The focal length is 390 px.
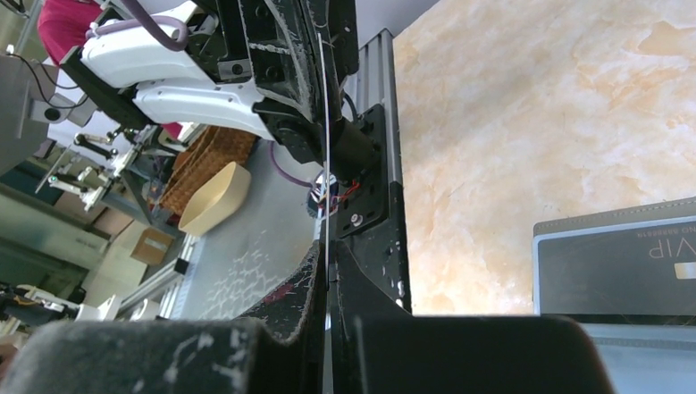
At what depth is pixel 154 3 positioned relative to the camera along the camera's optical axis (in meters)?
0.62

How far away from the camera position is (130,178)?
3534 mm

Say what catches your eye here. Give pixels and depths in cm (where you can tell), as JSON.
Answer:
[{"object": "thin credit card", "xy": [327, 157]}, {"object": "dark VIP credit card", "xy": [629, 268], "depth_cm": 21.4}]

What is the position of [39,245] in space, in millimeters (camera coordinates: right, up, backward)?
(-3321, -521, -4062)

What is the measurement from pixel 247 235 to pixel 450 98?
0.38 metres

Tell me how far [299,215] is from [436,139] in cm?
22.2

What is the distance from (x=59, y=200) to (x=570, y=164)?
5.14m

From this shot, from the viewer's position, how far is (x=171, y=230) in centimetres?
417.9

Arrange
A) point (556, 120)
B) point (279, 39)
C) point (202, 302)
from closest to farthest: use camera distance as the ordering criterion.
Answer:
point (279, 39) < point (556, 120) < point (202, 302)

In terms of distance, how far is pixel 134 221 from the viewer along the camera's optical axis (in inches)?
174.14

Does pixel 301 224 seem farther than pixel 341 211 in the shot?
Yes

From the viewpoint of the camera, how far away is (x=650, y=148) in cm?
25.2

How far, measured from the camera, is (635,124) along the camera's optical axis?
0.27 meters

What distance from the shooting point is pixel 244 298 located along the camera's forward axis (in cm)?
53.0

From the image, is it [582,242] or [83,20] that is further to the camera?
[83,20]

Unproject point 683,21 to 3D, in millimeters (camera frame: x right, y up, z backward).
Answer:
(244, 127, -281)

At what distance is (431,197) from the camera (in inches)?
14.88

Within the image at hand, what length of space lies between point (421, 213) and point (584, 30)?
0.22m
